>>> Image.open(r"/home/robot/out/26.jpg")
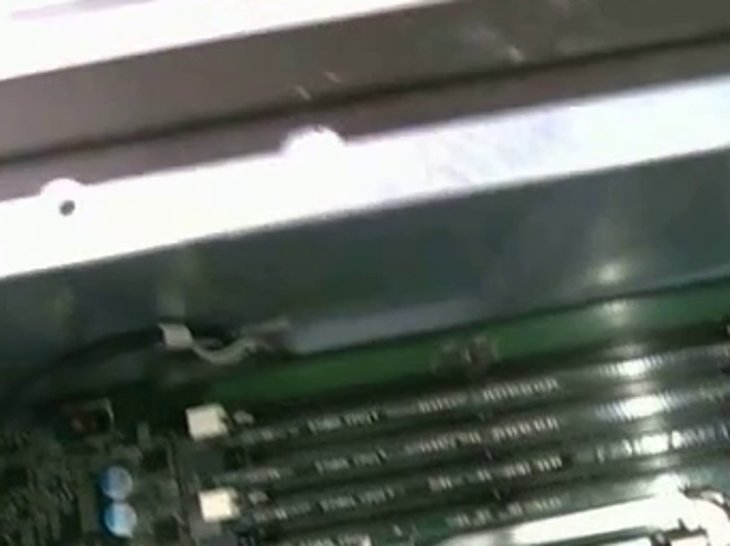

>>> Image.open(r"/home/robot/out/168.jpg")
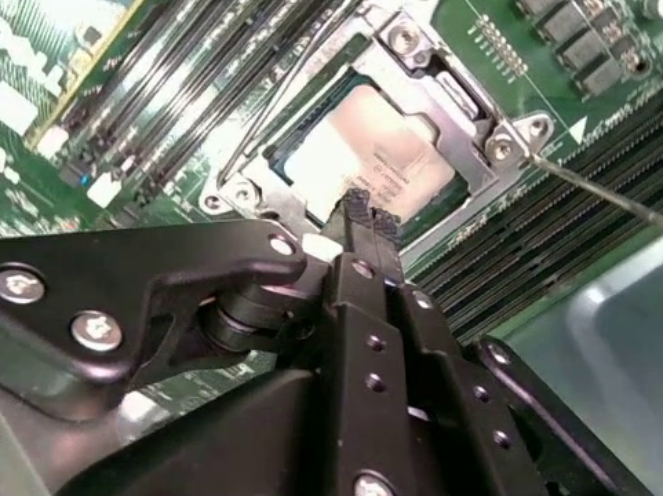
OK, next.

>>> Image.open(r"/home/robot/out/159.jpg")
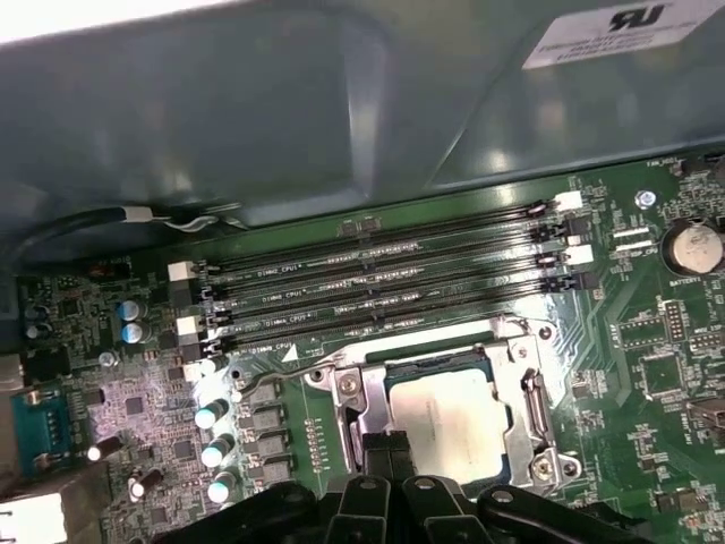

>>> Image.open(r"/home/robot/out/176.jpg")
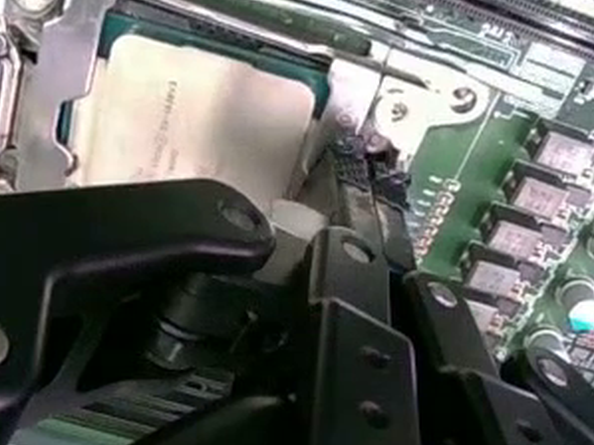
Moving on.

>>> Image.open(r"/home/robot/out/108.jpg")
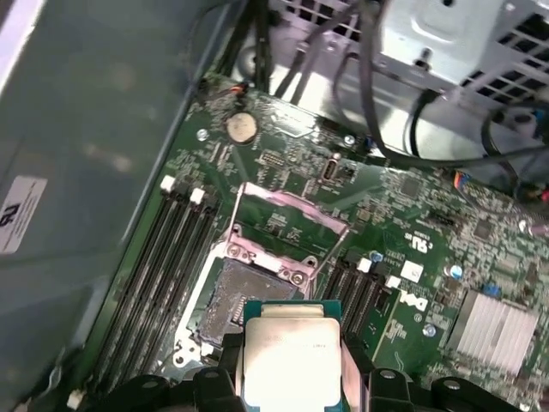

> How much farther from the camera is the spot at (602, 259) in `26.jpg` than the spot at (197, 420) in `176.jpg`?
4 inches
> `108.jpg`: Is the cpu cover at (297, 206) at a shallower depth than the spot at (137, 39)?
no
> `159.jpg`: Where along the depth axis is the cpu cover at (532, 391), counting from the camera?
approx. 7 inches
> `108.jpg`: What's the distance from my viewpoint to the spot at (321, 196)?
approx. 9 inches
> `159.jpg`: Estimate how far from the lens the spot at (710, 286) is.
approx. 7 inches
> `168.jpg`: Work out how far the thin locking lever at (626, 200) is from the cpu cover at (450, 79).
approx. 2 inches
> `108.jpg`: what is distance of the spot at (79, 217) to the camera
approx. 6 inches
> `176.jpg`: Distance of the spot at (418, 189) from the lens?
approx. 6 inches
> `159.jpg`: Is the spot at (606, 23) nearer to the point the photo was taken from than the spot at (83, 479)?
yes
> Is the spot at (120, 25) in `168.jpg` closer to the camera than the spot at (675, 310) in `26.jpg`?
yes
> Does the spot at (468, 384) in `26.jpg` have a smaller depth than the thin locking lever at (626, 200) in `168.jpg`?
no
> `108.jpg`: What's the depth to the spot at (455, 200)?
approx. 9 inches
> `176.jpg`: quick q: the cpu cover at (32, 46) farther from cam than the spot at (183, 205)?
yes
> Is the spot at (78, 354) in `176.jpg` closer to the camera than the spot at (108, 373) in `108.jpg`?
yes
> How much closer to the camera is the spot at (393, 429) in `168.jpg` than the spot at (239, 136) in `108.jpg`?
6 inches
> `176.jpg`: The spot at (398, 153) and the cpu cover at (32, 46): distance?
approx. 3 inches
